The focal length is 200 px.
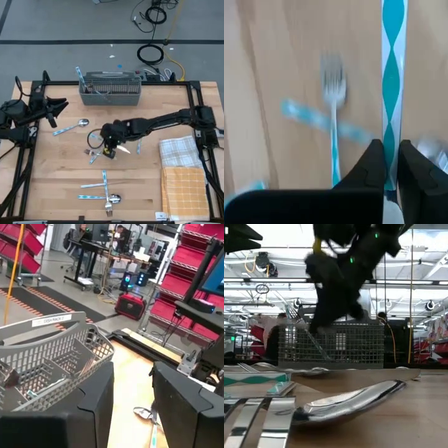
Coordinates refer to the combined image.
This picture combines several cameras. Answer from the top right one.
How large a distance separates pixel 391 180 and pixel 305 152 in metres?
0.125

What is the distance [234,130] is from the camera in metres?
0.235

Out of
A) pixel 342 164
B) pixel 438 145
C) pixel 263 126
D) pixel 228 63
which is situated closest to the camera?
pixel 438 145

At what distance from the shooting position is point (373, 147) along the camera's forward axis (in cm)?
9.3

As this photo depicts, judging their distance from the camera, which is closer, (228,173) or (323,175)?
(323,175)

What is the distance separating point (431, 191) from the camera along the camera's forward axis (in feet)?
0.176

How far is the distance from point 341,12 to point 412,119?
0.143m

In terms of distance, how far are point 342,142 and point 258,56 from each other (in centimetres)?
14.3

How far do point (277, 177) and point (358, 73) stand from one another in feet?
0.426

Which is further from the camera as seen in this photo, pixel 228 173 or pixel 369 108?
pixel 228 173

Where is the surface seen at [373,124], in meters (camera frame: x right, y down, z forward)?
(0.035, 0.011, 0.187)

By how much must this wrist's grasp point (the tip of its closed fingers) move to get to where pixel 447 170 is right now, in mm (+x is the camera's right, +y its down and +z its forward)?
(64, 30, 50)

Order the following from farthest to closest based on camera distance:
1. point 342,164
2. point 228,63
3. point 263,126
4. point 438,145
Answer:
point 228,63
point 263,126
point 342,164
point 438,145

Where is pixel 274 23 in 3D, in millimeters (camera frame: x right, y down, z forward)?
(-70, -104, 252)

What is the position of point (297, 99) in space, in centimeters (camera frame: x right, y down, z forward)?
(-3.8, -1.3, 21.8)

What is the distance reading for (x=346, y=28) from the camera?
21.9 cm

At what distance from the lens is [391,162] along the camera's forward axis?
0.087m

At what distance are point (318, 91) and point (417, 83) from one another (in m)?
0.099

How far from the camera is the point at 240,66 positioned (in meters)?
0.253

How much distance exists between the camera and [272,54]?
0.797 feet

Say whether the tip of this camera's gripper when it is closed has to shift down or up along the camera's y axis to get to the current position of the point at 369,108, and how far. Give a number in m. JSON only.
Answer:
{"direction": "up", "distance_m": 0.023}

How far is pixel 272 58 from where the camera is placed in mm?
242

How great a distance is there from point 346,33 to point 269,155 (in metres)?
0.150

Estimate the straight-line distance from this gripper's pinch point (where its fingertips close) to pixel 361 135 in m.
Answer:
0.081

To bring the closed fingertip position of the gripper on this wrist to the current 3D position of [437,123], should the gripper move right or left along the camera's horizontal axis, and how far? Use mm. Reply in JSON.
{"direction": "right", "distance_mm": 61}

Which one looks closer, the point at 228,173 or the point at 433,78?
the point at 433,78

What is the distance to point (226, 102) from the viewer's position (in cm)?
24.8
